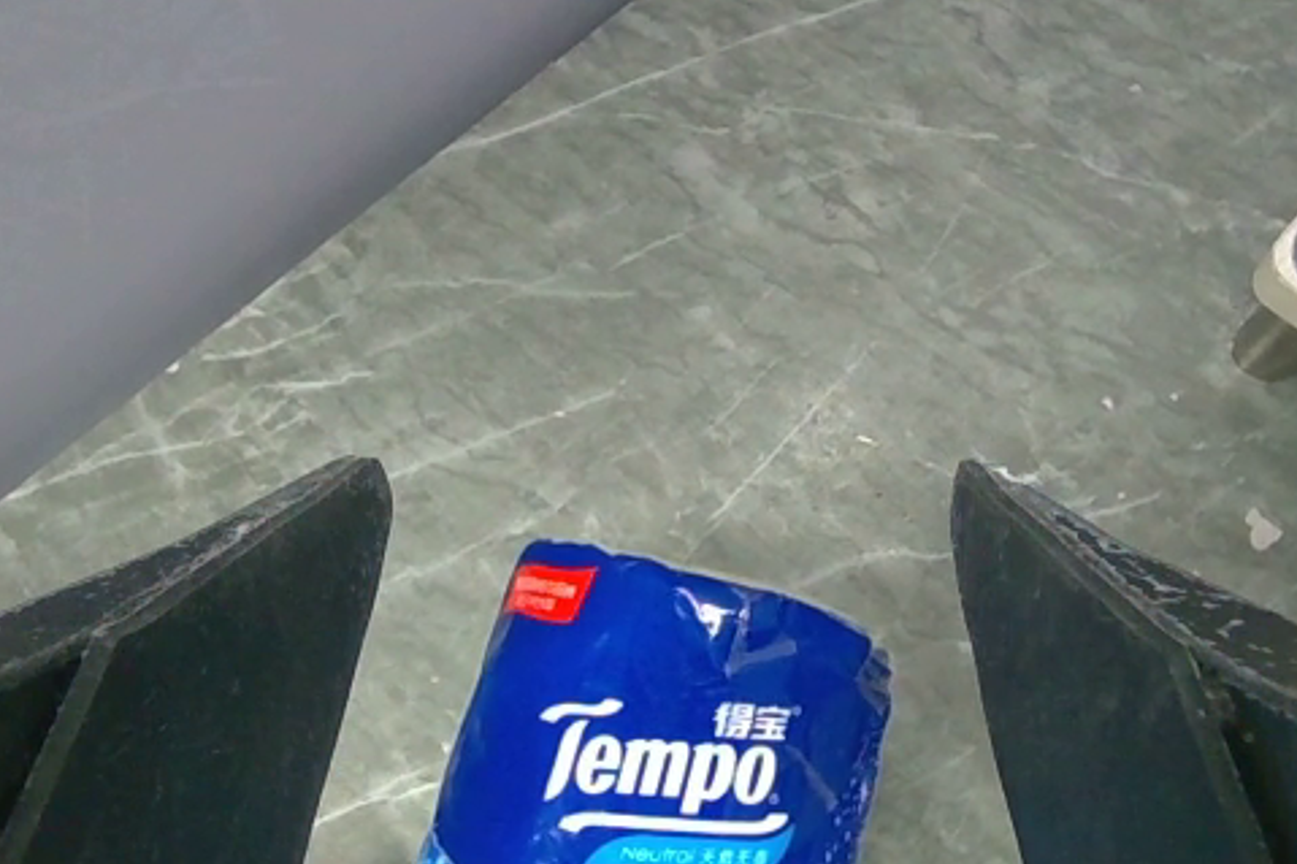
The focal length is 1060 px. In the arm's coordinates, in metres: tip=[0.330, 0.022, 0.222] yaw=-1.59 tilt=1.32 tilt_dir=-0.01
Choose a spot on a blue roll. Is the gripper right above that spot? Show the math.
Blue roll: pixel (664, 770)
Going straight down, the gripper lands at: (733, 638)
Gap right in the picture ≈ -0.015 m
Gap up in the picture ≈ -0.029 m
Picture right, in the arm's axes = (cos(yaw), sin(yaw)) = (cos(-1.59), sin(-1.59)) = (-0.019, -1.000)
Picture up, in the arm's axes = (-sin(yaw), cos(yaw)) = (1.000, -0.019)
Move = gap right × picture right + gap up × picture up = -0.015 × (-0.019, -1.000) + (-0.029) × (1.000, -0.019) = (-0.029, 0.016) m
New position = tip + move = (0.330, 0.022) + (-0.029, 0.016) = (0.301, 0.038) m
Length of the move = √((-0.029)² + 0.016²) = 0.033 m
Lined up (within 0.02 m)? 0.033 ≥ 0.02, so no
